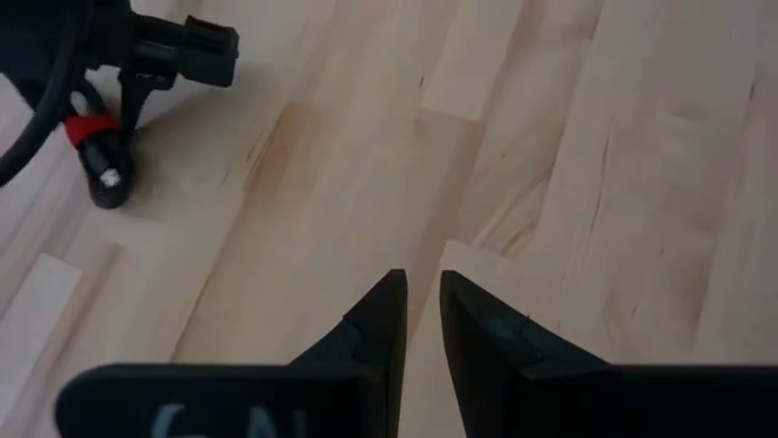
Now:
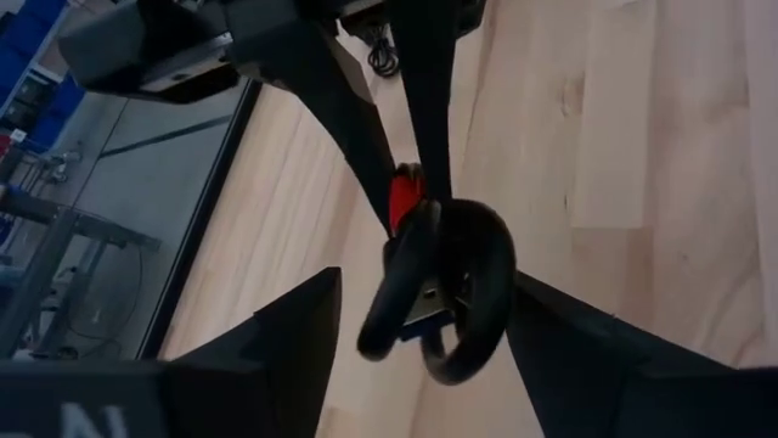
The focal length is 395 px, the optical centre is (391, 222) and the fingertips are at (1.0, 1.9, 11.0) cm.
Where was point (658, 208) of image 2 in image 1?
[495, 108]
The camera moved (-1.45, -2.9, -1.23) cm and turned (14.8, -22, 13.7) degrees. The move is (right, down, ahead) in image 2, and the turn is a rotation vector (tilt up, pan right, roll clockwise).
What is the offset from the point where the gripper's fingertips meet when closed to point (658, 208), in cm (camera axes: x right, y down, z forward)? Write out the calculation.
Match in image 1: (495, 108)
Lens distortion: small
With the camera's turn undone = (495, 108) rotated by (-14.8, 22, -13.7) degrees = (649, 159)
Disparity in y = 159 - 208 = -49 px
Pixels from centre = 159 - 222 = -63 px
Depth = (focal length * move down - pixels from centre * move ahead) / disparity = (395 * (-2.9) - (-63) * (-1.23)) / (-49) = (-1145.5 - 77.49) / (-49) = -1222.99 / (-49) = 25.0 cm
Right of the camera = (x - centre x) * depth / focal length = (658 - 391) * 25.0 / 395 = 16.9 cm
Down from the camera = (y - centre y) * depth / focal length = (208 - 222) * 25.0 / 395 = -0.9 cm
From the fingertips = (right, down, depth) - fingertips = (16.9, -0.9, 25.0) - (1.0, 1.9, 11.0) = (15.9, -2.8, 14.0) cm
Would the fingertips close on that exact spot? no
